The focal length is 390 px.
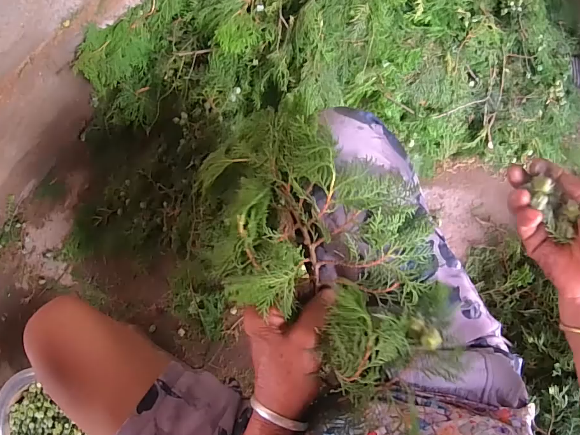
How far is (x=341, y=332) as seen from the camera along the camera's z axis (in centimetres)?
29.1

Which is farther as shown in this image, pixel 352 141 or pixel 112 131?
pixel 112 131

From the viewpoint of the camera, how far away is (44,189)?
0.859m

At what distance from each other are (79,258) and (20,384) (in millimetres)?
312

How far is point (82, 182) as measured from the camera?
2.791 feet

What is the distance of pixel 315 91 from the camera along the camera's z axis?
0.667 metres

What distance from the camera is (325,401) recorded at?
0.328 meters

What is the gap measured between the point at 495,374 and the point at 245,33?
65.9 centimetres

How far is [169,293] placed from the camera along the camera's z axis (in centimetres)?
75.0

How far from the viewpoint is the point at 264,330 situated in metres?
0.303

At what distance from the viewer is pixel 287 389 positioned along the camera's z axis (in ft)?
0.936

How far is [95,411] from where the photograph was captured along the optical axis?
1.012ft

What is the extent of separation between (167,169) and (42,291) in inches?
16.93

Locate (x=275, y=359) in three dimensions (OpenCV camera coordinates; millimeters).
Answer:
(-14, 109, 293)

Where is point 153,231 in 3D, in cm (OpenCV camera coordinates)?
(-28.5, 2.4, 77.8)

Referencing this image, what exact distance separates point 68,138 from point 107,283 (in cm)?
37.6

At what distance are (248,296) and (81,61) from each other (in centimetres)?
67.8

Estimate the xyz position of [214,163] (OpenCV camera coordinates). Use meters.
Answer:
(-0.089, -0.063, 0.450)

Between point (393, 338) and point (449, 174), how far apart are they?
22.71 inches
